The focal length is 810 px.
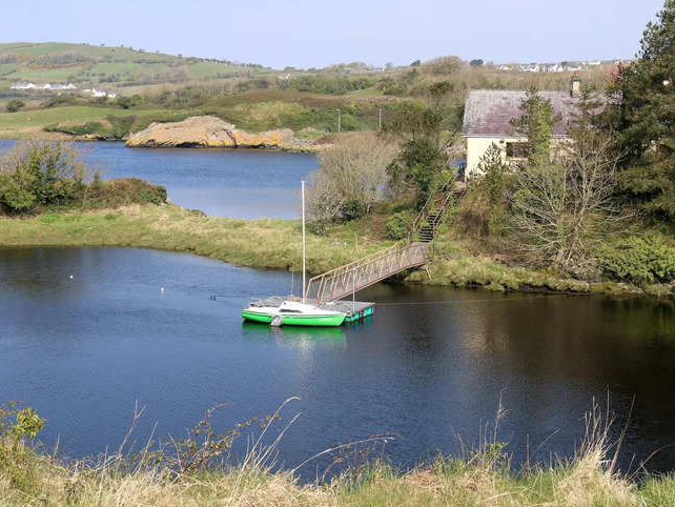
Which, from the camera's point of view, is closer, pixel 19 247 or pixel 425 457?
pixel 425 457

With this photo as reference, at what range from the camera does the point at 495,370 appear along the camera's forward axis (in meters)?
26.5

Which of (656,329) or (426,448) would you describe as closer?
(426,448)

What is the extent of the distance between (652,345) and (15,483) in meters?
24.0

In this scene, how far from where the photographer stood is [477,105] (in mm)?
46854

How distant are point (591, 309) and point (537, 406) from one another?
11.9m

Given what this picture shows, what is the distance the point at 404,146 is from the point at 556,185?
10.2 meters

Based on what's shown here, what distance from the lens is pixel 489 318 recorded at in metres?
32.7

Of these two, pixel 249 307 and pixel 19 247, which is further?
pixel 19 247

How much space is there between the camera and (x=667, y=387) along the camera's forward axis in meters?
25.0

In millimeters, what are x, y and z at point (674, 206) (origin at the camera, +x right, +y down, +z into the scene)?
(14959, -2077, 35922)

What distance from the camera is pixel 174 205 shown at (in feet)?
179

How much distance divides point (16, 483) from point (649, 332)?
83.8ft

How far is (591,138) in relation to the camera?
1496 inches

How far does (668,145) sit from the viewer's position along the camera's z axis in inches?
1440

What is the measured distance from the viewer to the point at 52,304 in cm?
3470

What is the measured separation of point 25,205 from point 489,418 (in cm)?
3713

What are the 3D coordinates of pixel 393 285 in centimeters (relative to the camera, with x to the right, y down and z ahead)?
(267, 152, 3849)

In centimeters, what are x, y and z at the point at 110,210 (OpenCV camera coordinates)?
(-1454, -273, 5247)

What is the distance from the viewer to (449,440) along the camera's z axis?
821 inches

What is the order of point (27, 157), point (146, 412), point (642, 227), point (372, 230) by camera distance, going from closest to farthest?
point (146, 412)
point (642, 227)
point (372, 230)
point (27, 157)

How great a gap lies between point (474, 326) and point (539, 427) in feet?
32.7

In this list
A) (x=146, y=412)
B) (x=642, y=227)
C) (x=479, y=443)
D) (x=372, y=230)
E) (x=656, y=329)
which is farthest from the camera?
(x=372, y=230)
